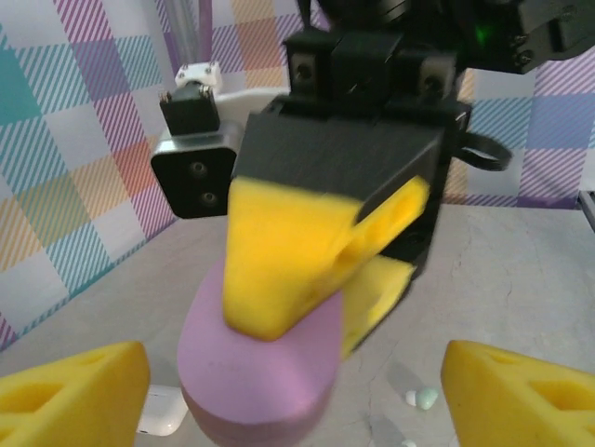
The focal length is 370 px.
camera-to-surface at x=329, y=124 distance (cm):
10.4
the closed purple charging case located at x=260, y=372 depth estimate (cm):
8.7
shallower of the surface at x=313, y=56 and the white case located at x=162, y=424:
surface at x=313, y=56
the surface at x=580, y=417 distance from viewpoint (cm):
6.1
